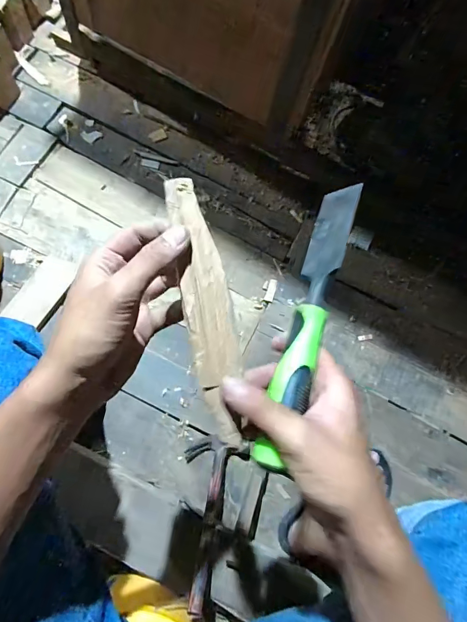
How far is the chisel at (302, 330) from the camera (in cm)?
32.3
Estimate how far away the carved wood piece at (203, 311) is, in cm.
28.2
